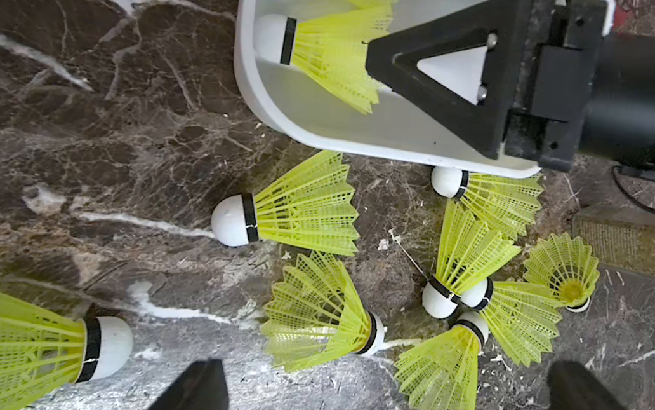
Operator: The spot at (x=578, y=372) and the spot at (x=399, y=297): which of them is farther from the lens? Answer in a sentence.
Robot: Seen from the camera, of the spot at (x=578, y=372) and the spot at (x=399, y=297) the further one is the spot at (x=399, y=297).
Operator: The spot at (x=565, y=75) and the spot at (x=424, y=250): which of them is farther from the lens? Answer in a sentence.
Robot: Seen from the camera, of the spot at (x=565, y=75) and the spot at (x=424, y=250) the further one is the spot at (x=424, y=250).
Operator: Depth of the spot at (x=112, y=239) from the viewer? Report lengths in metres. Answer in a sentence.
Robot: The z-distance from the camera to the spot at (x=112, y=239) is 0.245 m.
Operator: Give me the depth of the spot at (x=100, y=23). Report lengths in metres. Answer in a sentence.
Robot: The distance between the lens and the spot at (x=100, y=23) is 0.229 m.
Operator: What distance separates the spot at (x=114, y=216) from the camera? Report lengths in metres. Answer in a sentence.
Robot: The camera's distance to the spot at (x=114, y=216) comes out to 0.244 m.
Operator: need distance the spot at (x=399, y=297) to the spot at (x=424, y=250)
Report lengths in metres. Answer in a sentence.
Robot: The segment joining the spot at (x=399, y=297) and the spot at (x=424, y=250) has a length of 0.039 m.
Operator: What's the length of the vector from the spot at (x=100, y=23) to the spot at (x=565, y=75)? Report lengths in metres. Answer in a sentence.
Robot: The distance of the spot at (x=100, y=23) from the spot at (x=565, y=75) is about 0.228 m.
